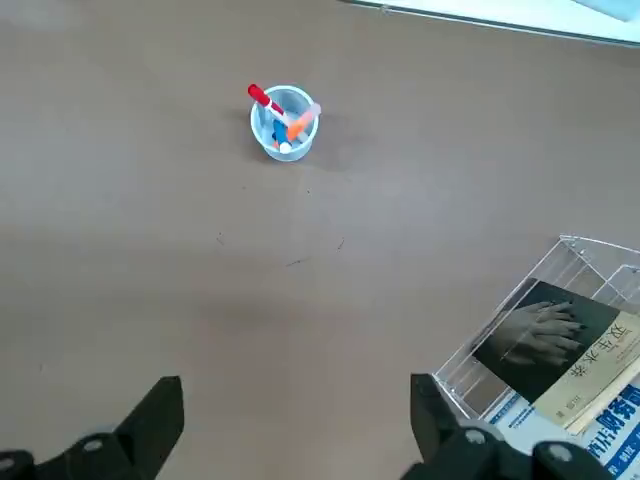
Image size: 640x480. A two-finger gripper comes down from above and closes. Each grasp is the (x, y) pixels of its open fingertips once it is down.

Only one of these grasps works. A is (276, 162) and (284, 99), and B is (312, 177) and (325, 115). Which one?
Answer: A

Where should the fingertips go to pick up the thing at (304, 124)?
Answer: [[274, 162], [288, 100]]

